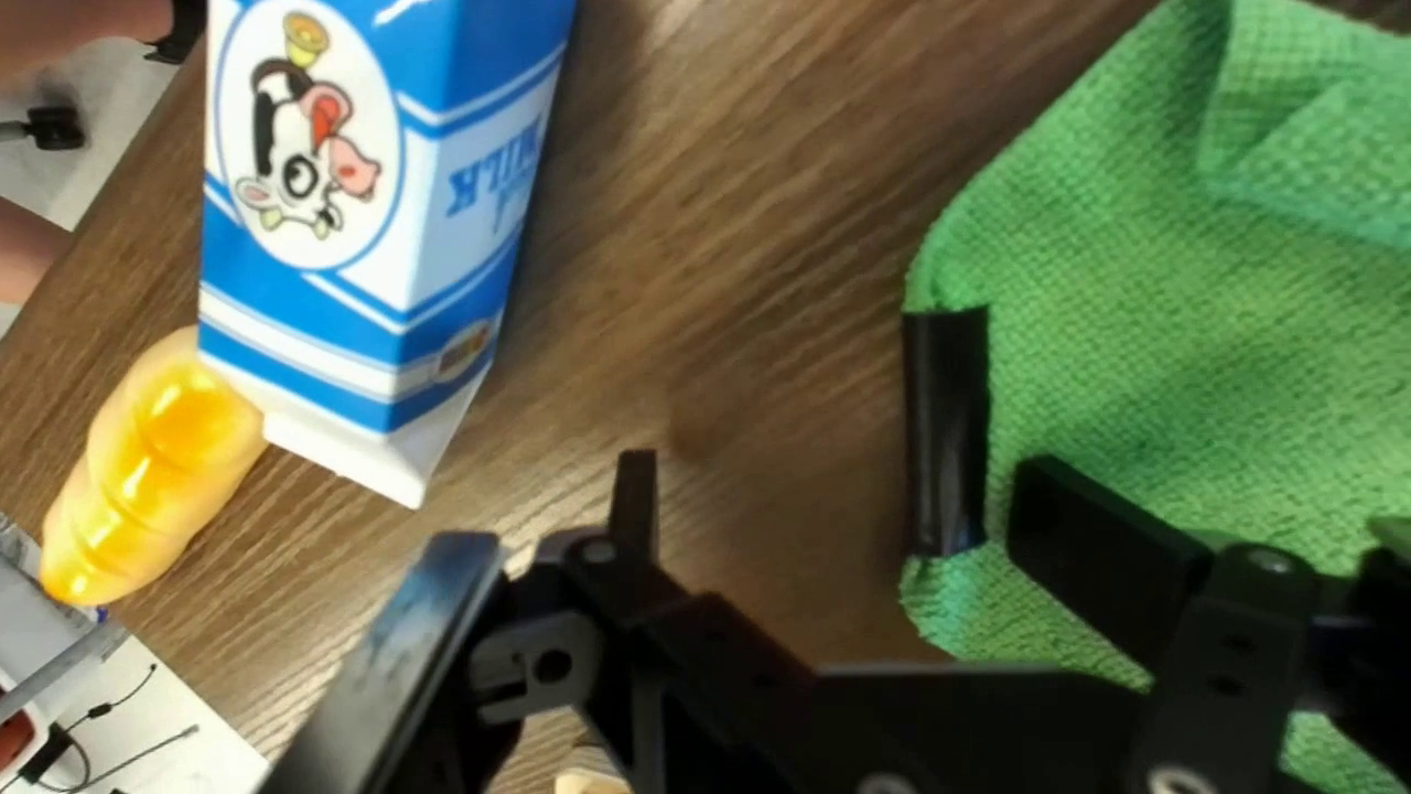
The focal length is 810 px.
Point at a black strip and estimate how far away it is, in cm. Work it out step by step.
Location: (947, 430)
Edge pixels: (906, 433), (986, 431)
Apparent size = √((986 − 906)² + (433 − 431)²) = 80 px
Physical size ≈ 1.4 cm
Depth = focal length × physical size ÷ apparent size = 810 × 1.4 ÷ 80 = 14.2 cm
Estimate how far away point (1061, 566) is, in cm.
14.2
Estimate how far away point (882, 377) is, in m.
0.16
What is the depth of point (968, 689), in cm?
9.3
